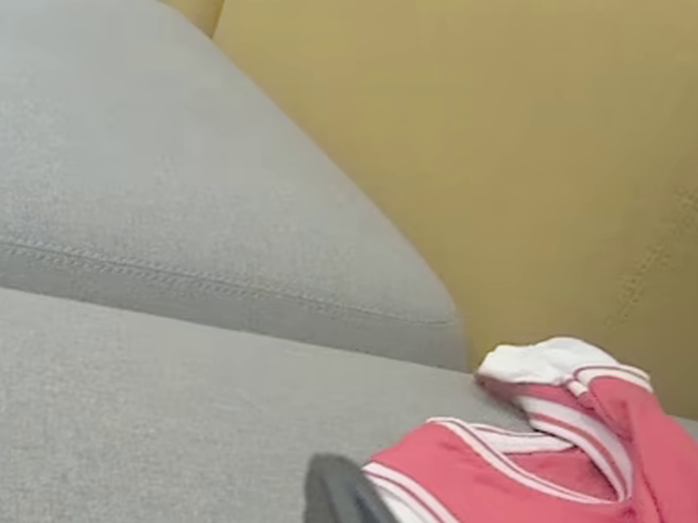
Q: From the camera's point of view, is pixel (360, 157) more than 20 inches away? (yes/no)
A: Yes.
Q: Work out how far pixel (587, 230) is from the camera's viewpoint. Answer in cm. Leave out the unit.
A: 73.8
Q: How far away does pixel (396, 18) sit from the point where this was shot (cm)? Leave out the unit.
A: 106.3
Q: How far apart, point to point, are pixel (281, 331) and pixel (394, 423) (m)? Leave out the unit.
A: 0.245
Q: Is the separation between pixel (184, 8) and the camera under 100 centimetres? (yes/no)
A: No.
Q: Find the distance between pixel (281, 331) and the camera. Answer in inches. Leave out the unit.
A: 25.6
